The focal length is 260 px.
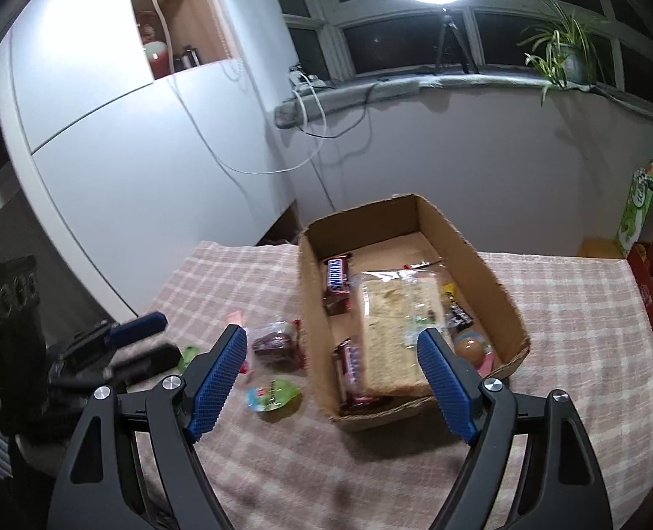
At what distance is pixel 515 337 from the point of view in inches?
6.56

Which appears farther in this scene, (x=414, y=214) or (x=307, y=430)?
(x=414, y=214)

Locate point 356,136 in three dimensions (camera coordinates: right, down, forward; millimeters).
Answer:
(78, -338, 637)

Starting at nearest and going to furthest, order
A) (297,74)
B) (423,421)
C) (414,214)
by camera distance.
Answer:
(423,421)
(414,214)
(297,74)

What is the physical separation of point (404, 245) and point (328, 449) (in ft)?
0.871

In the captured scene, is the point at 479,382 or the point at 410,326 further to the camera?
the point at 410,326

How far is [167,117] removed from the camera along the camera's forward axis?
1.383 feet

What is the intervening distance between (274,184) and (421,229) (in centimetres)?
55.0

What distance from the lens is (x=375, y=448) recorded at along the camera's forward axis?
6.93 inches

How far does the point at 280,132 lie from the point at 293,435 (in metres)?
0.757

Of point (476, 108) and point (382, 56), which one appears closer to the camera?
point (476, 108)

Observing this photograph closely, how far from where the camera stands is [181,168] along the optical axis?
1.586ft

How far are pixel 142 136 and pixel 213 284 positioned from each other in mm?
337

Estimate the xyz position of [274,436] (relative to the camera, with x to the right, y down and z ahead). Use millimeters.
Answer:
(-49, 160, 206)

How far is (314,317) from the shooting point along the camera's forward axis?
0.830 feet

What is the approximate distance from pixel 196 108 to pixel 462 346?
66.8 centimetres

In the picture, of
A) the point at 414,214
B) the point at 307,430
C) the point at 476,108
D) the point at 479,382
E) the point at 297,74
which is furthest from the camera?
the point at 297,74

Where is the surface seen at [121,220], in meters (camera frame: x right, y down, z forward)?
(-0.381, -0.080, 0.378)

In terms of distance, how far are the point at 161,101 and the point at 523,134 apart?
32.15 inches

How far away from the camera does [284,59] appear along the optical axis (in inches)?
27.44

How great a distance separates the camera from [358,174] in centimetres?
71.5

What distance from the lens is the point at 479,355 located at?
188mm

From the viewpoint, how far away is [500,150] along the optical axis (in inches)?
19.30
